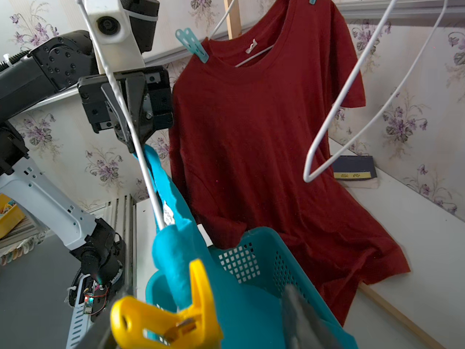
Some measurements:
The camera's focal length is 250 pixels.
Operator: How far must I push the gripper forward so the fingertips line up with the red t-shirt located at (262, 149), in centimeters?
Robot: ~36.3 cm
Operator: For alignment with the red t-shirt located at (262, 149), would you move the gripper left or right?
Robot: right
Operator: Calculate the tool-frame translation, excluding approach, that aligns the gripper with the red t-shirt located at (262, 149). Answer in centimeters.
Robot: 10.4 cm right, then 10.7 cm down
